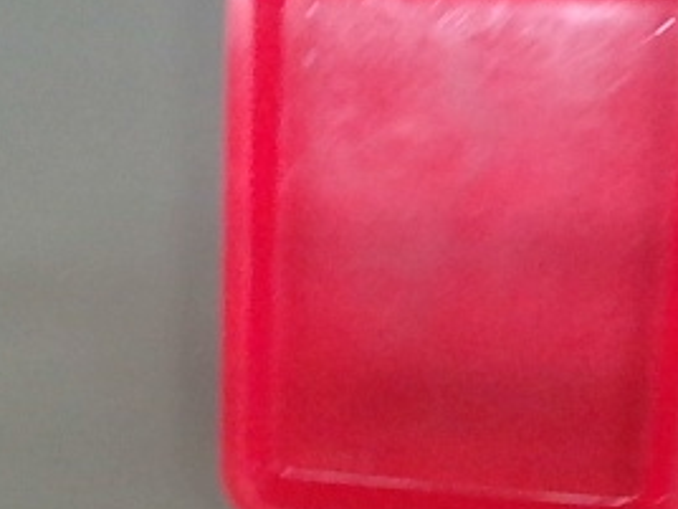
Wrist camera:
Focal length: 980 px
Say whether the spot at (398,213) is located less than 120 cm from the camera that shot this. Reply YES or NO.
YES
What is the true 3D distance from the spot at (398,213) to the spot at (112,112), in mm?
The distance is about 172 mm.
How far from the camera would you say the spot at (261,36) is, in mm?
Approximately 516 mm.
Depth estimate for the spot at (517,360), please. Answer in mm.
Roughly 551 mm.
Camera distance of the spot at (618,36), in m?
I'd estimate 0.509 m.
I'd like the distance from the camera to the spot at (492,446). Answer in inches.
The camera is 22.2 in from the spot at (492,446).
